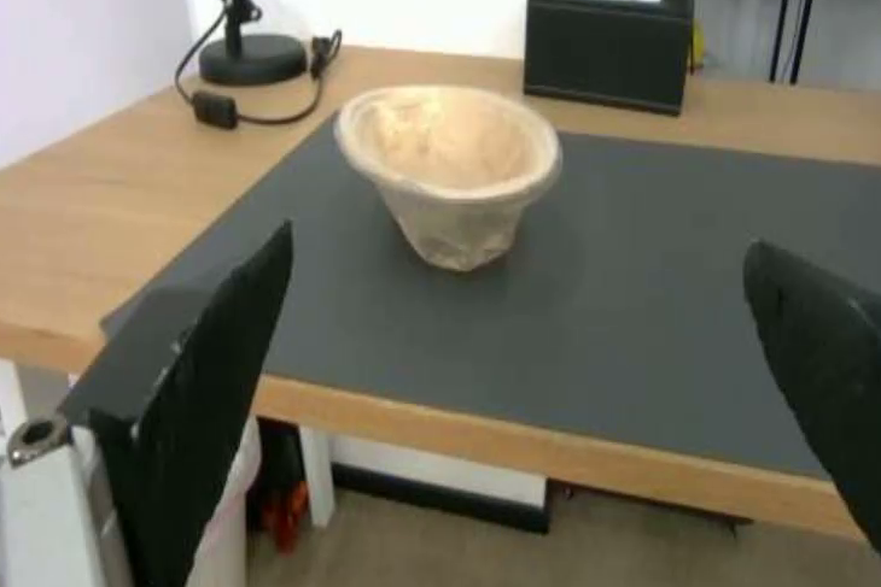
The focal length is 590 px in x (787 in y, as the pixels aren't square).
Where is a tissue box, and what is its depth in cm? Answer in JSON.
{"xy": [606, 52], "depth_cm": 70.7}
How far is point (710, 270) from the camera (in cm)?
44.0
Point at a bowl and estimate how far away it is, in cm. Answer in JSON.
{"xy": [457, 158], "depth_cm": 50.4}
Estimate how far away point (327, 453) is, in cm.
134.7
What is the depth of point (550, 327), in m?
0.388
